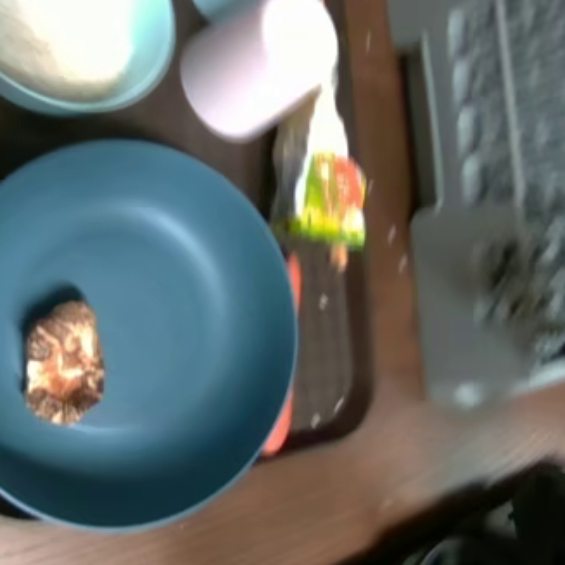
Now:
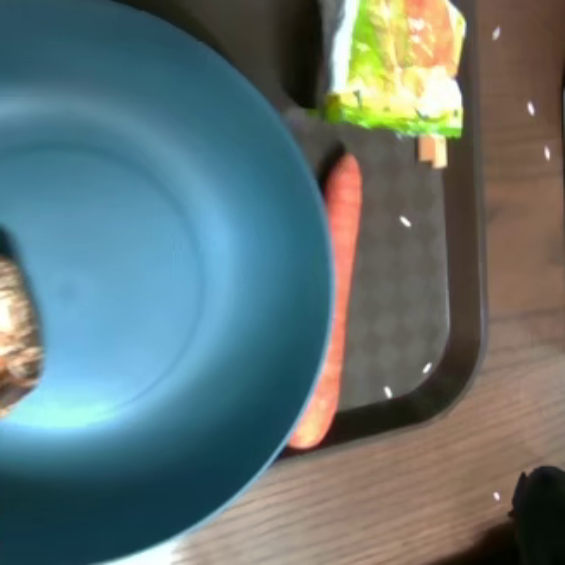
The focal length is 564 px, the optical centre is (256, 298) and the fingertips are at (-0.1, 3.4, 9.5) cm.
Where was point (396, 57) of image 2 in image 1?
[329, 197]
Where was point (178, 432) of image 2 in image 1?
[189, 441]
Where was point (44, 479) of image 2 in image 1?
[101, 470]
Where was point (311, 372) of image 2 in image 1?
[282, 395]
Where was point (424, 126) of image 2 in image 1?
[341, 240]
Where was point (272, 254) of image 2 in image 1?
[254, 315]
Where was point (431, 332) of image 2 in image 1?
[340, 378]
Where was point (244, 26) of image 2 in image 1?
[233, 176]
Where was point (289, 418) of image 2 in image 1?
[266, 429]
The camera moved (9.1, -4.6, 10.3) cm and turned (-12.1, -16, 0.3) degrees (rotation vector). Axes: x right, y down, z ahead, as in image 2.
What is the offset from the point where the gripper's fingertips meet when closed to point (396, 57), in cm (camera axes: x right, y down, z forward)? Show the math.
Match in image 1: (329, 197)
Lens distortion: small
Corrected for the turn = (329, 197) rotated by (12.1, 16, -0.3) degrees = (511, 51)
Disparity in x = 511 - 396 = 115 px
Pixels from centre = 511 - 256 = 255 px
Depth = (focal length * move right - pixels from centre * move ahead) / disparity = (564 * 9.1 - 255 * 10.3) / 115 = (5132.4 - 2626.5) / 115 = 2505.9 / 115 = 21.8 cm
Right of the camera = (x - centre x) * depth / focal length = (396 - 256) * 21.8 / 564 = 5.4 cm
Down from the camera = (y - centre y) * depth / focal length = (57 - 298) * 21.8 / 564 = -9.3 cm
Offset = (right, down, depth) - fingertips = (5.4, -9.3, 21.8) - (-0.1, 3.4, 9.5) = (5.5, -12.7, 12.3) cm
Between the fingers? no
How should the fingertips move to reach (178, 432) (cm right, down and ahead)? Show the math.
Match in image 1: (189, 441)
Lens distortion: small
Corrected for the turn = (189, 441) rotated by (12.1, 16, -0.3) degrees = (348, 319)
Disparity in x = 348 - 178 = 170 px
Pixels from centre = 348 - 256 = 92 px
Depth = (focal length * move right - pixels from centre * move ahead) / disparity = (564 * 9.1 - 92 * 10.3) / 170 = (5132.4 - 947.6) / 170 = 4184.8 / 170 = 24.6 cm
Right of the camera = (x - centre x) * depth / focal length = (178 - 256) * 24.6 / 564 = -3.4 cm
Down from the camera = (y - centre y) * depth / focal length = (432 - 298) * 24.6 / 564 = 5.8 cm
Offset = (right, down, depth) - fingertips = (-3.4, 5.8, 24.6) - (-0.1, 3.4, 9.5) = (-3.3, 2.4, 15.1) cm
Between the fingers? no
